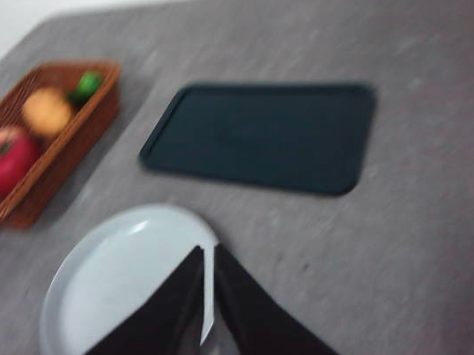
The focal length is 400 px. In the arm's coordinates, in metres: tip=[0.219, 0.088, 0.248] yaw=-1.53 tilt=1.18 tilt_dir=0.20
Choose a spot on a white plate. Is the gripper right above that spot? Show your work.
White plate: pixel (116, 278)
Spot straight below the gripper: below the picture
Offset right in the picture ≈ -0.179 m
Offset up in the picture ≈ 0.133 m
Picture right, in the arm's axes = (cos(yaw), sin(yaw)) = (cos(-1.53), sin(-1.53)) = (0.041, -0.999)
Picture up, in the arm's axes = (-sin(yaw), cos(yaw)) = (0.999, 0.041)
Move = offset right × picture right + offset up × picture up = -0.179 × (0.041, -0.999) + 0.133 × (0.999, 0.041) = (0.126, 0.184) m
New position = tip + move = (0.219, 0.088) + (0.126, 0.184) = (0.345, 0.272) m
Distance to move = √(0.126² + 0.184²) = 0.223 m
Lined up (within 0.02 m)? 0.223 ≥ 0.02, so no
